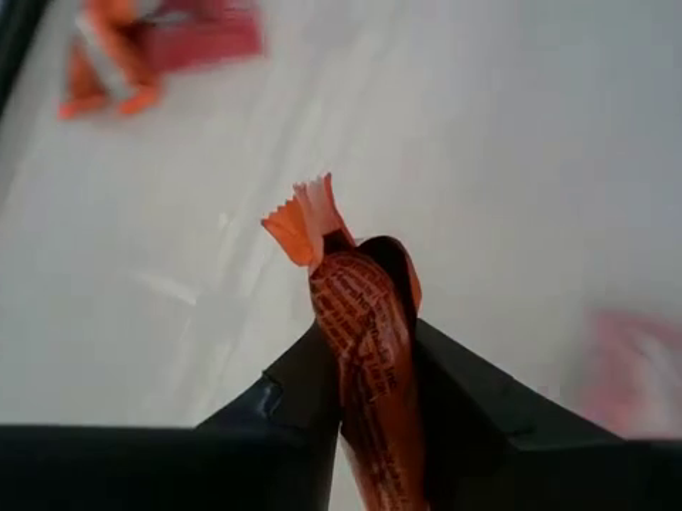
The depth of point (328, 83) is 0.311 m.
Relative to the camera, point (542, 368) sits at a depth of 0.302 m.
In the real scene, point (441, 212) and point (587, 453) are separated by 0.273 m, point to point.
Looking through the camera, point (587, 453) is about 0.041 m away.
The camera sees point (441, 212) at a depth of 0.306 m.
